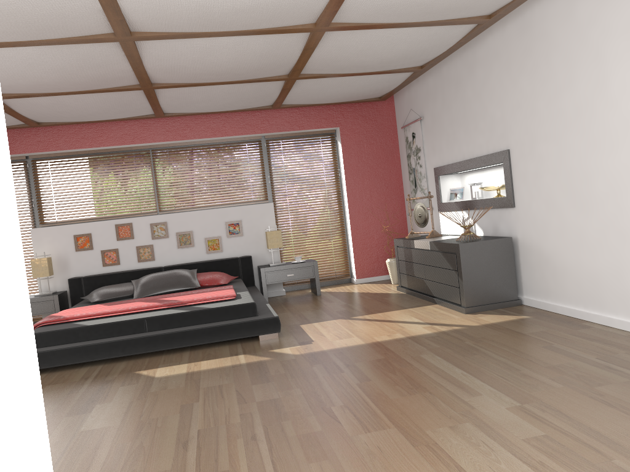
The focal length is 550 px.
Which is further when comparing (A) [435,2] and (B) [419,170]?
(B) [419,170]

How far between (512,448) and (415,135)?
5054 mm

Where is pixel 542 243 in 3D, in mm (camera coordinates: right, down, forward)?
(1856, 63, 4443)

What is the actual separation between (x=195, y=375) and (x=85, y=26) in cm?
240

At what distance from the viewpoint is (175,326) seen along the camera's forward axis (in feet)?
14.9

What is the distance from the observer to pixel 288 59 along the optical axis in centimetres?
471

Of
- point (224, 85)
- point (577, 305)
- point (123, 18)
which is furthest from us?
point (224, 85)

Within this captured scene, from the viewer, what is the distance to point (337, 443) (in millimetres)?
2381

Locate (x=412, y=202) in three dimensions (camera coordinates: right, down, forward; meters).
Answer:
(1.27, -0.44, 7.10)

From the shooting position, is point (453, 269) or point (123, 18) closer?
point (123, 18)

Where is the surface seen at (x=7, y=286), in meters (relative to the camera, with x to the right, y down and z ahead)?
(-0.41, 0.07, 0.72)

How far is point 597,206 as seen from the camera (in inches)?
149

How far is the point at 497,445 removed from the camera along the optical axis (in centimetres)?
219

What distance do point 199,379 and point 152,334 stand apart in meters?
0.94

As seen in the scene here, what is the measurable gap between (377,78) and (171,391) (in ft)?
12.8

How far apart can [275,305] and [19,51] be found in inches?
142

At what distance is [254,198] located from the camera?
7197 mm

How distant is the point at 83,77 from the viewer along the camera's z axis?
4481 mm

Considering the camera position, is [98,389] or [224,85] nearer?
[98,389]

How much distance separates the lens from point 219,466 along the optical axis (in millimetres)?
2282

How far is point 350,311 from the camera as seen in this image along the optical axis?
5.38 m

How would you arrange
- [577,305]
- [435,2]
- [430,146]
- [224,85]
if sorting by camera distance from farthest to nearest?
[430,146] → [224,85] → [577,305] → [435,2]

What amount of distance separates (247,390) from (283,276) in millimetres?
3350
